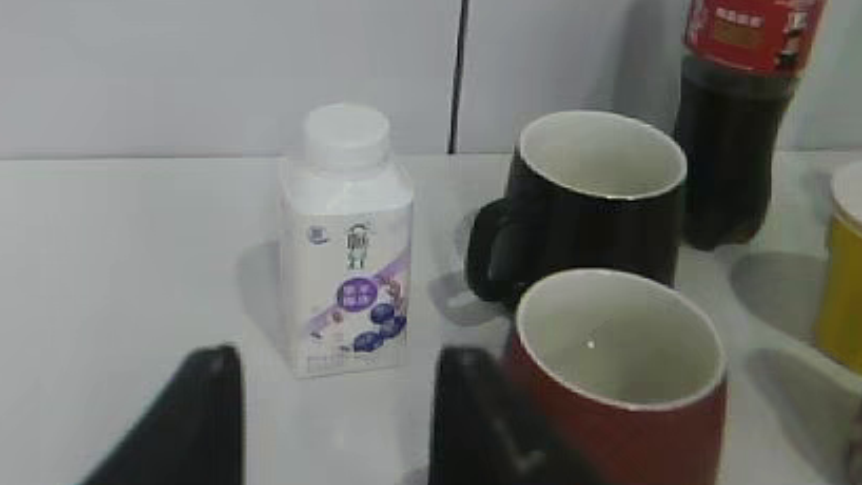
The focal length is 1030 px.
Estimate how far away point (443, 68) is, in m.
0.64
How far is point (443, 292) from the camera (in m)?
0.55
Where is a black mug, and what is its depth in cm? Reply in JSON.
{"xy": [593, 199], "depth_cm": 47.4}
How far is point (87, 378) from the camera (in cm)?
48.8
